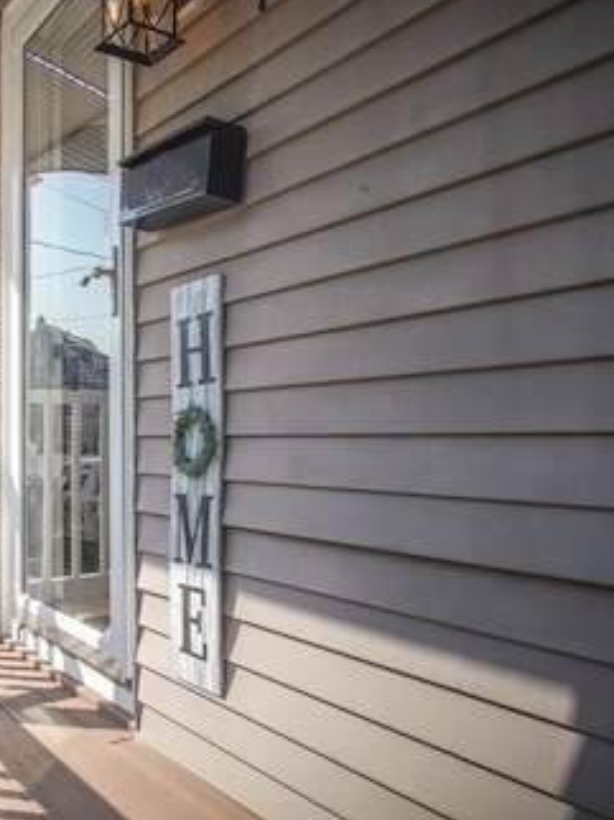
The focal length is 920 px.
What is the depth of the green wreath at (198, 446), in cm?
241.6
